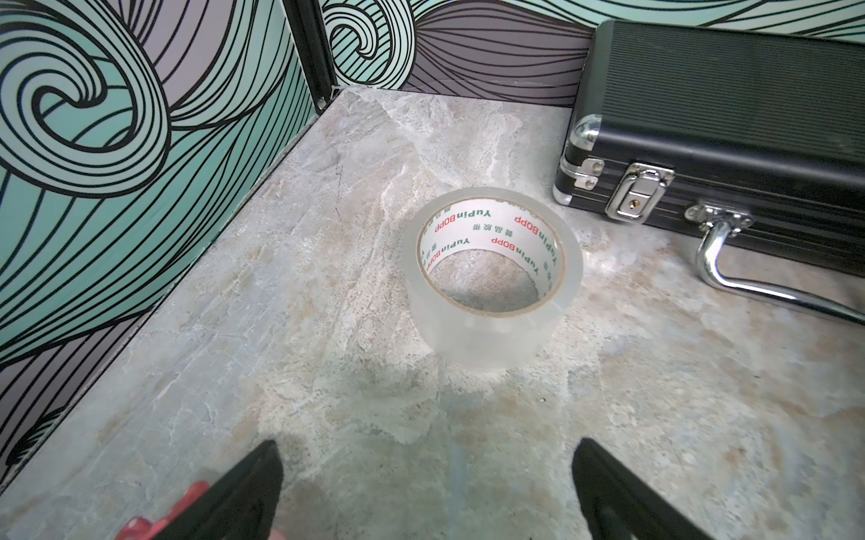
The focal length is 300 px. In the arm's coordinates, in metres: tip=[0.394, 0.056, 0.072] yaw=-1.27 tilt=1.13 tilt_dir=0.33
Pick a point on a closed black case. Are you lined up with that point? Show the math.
Closed black case: at (726, 117)
Where the gripper would land, going straight down: (430, 480)
Offset right in the picture: about 0.194 m
Offset up in the picture: about 0.176 m
Picture right, in the arm's axes = (cos(yaw), sin(yaw)) = (cos(-1.27), sin(-1.27)) = (0.296, -0.955)
Picture up, in the arm's axes = (-sin(yaw), cos(yaw)) = (0.955, 0.296)
Move = offset right * picture right + offset up * picture up = 0.194 * (0.296, -0.955) + 0.176 * (0.955, 0.296) = (0.226, -0.133) m
New position = tip + move = (0.394, 0.056) + (0.226, -0.133) = (0.620, -0.077) m
Length of the move = sqrt(0.226^2 + (-0.133)^2) = 0.262 m
Lined up (within 0.02 m)? 0.262 >= 0.02, so no
